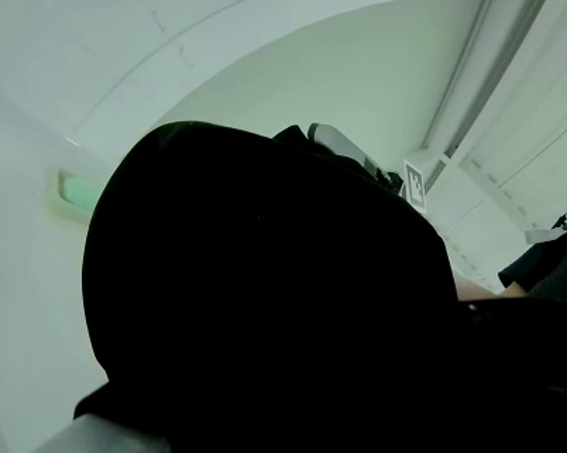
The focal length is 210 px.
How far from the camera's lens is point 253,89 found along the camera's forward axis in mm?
556

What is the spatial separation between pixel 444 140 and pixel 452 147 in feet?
0.763

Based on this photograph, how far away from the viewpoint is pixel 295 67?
564 mm

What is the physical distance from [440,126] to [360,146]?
1.080 metres

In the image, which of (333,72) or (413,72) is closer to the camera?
(333,72)

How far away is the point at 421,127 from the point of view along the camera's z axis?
4.748ft

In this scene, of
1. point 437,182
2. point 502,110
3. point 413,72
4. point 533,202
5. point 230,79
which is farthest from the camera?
point 437,182

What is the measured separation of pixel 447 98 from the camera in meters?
1.225

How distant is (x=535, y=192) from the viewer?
112.3 centimetres

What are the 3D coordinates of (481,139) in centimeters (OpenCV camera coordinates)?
(173.0, -89.7, 137.8)

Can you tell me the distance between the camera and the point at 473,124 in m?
1.251

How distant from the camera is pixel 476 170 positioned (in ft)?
5.320

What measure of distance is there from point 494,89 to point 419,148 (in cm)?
92.3

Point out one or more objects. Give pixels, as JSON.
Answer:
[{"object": "dark bag", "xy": [267, 319]}]

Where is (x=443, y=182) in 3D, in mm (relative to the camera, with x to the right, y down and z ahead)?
(1859, -592, 2081)

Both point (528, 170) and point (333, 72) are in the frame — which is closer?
point (333, 72)

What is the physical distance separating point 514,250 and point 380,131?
2.369m

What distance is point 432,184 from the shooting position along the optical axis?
2241 millimetres
